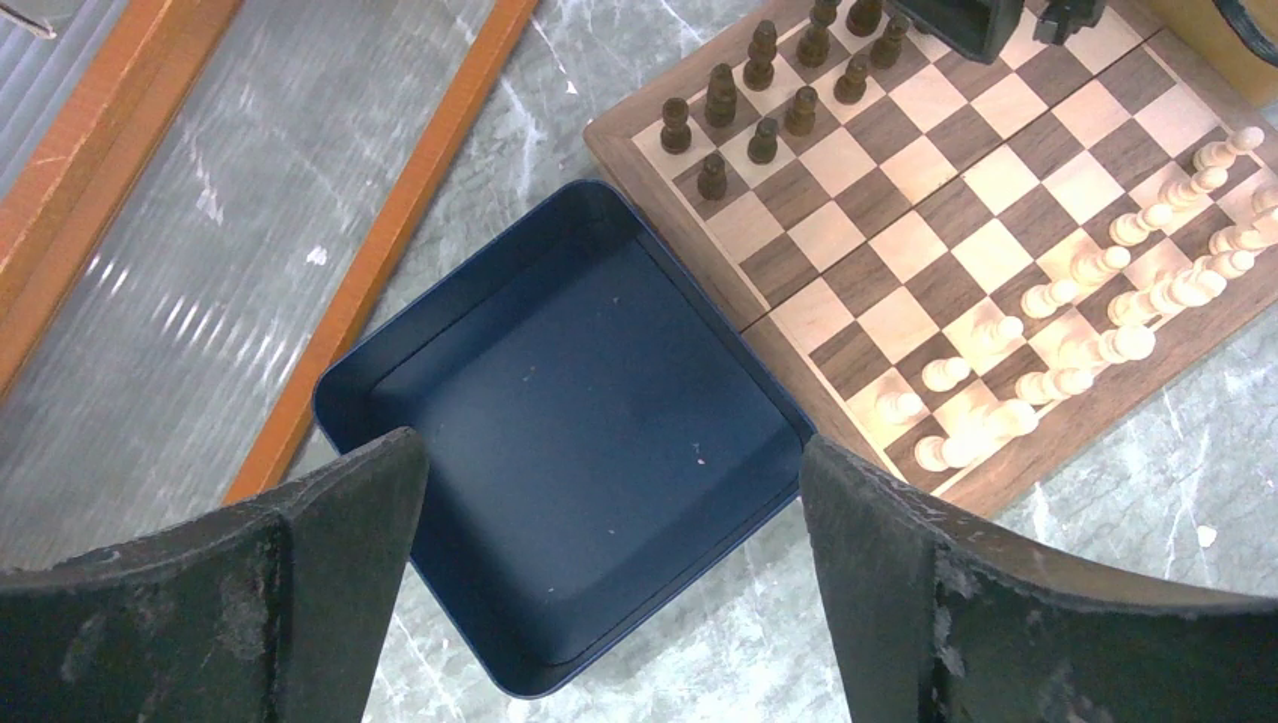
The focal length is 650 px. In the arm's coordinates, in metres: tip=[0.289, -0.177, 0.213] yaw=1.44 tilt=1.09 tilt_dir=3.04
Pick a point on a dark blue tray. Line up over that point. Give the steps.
Dark blue tray: at (614, 430)
Spot straight below the gripper: (648, 473)
Offset right in the image ≈ -0.018 m
Offset up in the image ≈ 0.023 m
Image right, in the arm's axes = (cos(yaw), sin(yaw)) = (cos(1.44), sin(1.44)) = (0.130, 0.991)
Image up, in the arm's axes = (-sin(yaw), cos(yaw)) = (-0.991, 0.130)
Move = offset right · image right + offset up · image up = -0.018 · (0.130, 0.991) + 0.023 · (-0.991, 0.130) = (-0.025, -0.015) m
New position = tip + move = (0.289, -0.177) + (-0.025, -0.015) = (0.264, -0.192) m
Distance to move = √((-0.025)² + (-0.015)²) = 0.029 m
Lined up to begin with (within 0.02 m)? 0.029 ≥ 0.02, so no
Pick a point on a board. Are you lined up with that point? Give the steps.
Board: at (876, 241)
Spot straight below the gripper: (648, 473)
Offset right in the image ≈ 0.119 m
Offset up in the image ≈ 0.118 m
Image right, in the arm's axes = (cos(yaw), sin(yaw)) = (cos(1.44), sin(1.44)) = (0.130, 0.991)
Image up, in the arm's axes = (-sin(yaw), cos(yaw)) = (-0.991, 0.130)
Move = offset right · image right + offset up · image up = 0.119 · (0.130, 0.991) + 0.118 · (-0.991, 0.130) = (-0.101, 0.133) m
New position = tip + move = (0.289, -0.177) + (-0.101, 0.133) = (0.188, -0.044) m
Distance to move = √((-0.101)² + 0.133²) = 0.167 m
Lined up (within 0.02 m)? 0.167 ≥ 0.02, so no
